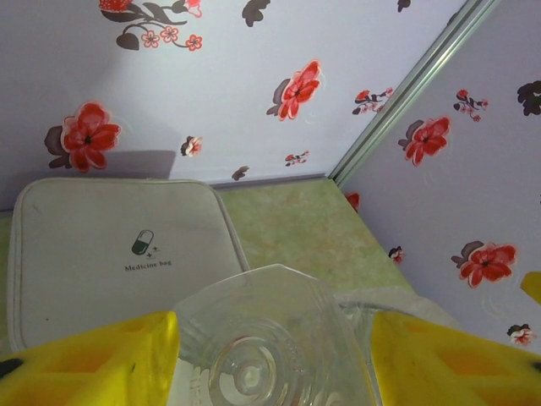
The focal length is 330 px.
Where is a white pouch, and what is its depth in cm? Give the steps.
Pixel: (111, 255)
Edge pixels: (8, 271), (225, 211)
Apparent size = √((225 − 8)² + (271 − 211)²) = 225 px
Actual size ≈ 25.9 cm
Distance from the camera = focal length × actual size / apparent size = 330 × 25.9 / 225 = 38.0 cm
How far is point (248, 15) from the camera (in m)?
0.42
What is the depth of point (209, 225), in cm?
46.5
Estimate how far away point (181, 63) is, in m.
0.42
